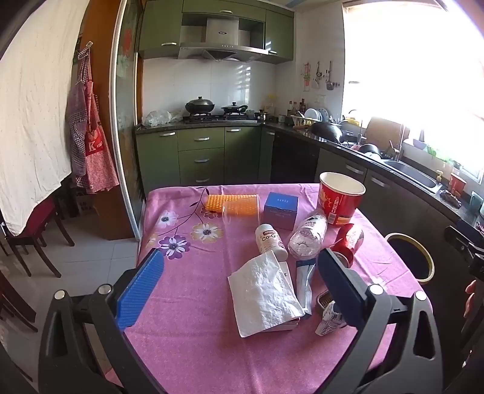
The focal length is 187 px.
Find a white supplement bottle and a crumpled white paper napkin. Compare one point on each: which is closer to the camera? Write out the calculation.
White supplement bottle: at (271, 241), depth ≈ 33.3 cm
Crumpled white paper napkin: at (263, 291), depth ≈ 24.3 cm
Depths: 24.3 < 33.3
Closer: crumpled white paper napkin
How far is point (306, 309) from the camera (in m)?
0.229
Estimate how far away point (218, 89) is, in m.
2.001
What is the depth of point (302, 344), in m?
0.195
